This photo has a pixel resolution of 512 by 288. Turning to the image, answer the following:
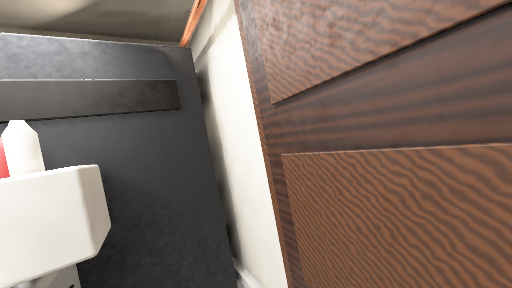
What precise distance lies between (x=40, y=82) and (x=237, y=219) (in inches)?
62.72

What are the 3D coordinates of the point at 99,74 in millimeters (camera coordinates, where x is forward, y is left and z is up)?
(1246, 1010, 448)

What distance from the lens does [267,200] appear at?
1.216 metres

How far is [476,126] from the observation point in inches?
12.90

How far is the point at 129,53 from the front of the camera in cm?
133.9

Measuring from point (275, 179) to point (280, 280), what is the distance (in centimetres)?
82.3

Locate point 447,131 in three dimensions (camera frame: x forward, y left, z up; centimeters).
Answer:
(35.9, -35.6, 2.3)

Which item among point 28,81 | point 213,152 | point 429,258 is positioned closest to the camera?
point 429,258

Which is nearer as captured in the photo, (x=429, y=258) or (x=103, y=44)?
(x=429, y=258)

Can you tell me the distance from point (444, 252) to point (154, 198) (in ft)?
4.789

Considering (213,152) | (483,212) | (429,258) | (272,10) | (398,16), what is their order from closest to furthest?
(483,212) → (398,16) → (429,258) → (272,10) → (213,152)

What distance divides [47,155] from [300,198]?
4.625ft

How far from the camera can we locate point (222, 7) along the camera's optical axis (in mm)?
1278

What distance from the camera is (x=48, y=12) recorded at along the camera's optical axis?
1433 mm

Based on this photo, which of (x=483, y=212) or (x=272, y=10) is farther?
(x=272, y=10)

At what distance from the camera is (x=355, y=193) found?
525 millimetres

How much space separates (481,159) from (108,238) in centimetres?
166.7

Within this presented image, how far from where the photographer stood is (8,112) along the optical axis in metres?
1.023

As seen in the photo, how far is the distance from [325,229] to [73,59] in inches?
65.54

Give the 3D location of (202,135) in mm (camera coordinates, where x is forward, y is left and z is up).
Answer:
(1551, 429, 68)

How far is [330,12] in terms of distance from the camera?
0.497 meters

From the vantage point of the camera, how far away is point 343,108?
529 mm
